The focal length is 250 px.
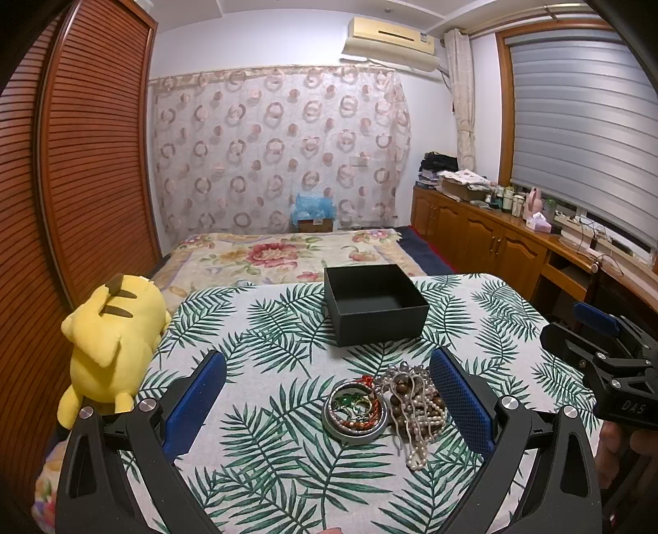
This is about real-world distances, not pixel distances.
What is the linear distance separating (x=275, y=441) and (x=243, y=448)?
0.03 m

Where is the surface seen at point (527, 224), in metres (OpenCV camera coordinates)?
(1.202, -0.331, 1.155)

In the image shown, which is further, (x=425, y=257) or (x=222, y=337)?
(x=425, y=257)

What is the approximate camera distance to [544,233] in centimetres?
107.2

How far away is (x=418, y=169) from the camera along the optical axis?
2174 millimetres

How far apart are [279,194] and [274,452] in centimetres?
211.4

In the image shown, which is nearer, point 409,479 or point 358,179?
point 409,479

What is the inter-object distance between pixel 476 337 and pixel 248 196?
81.63 inches

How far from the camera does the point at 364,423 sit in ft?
0.75

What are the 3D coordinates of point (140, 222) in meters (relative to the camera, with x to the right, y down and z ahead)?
(-0.929, -0.283, 0.975)

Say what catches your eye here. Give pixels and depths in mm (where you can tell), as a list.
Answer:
- open black box (374, 304)
- yellow plush toy (109, 349)
- floral cover (279, 255): 1274 mm
- silver bangle (354, 413)
- leaf-print tablecloth (267, 410): 243 mm

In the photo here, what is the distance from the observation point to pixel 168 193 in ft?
5.96

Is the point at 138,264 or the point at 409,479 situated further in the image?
the point at 138,264

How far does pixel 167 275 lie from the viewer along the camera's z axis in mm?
955

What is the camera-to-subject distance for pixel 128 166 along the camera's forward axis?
796mm

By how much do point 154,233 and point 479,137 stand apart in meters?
2.57

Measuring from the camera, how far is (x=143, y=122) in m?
0.83

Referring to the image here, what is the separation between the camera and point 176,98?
56.37 inches
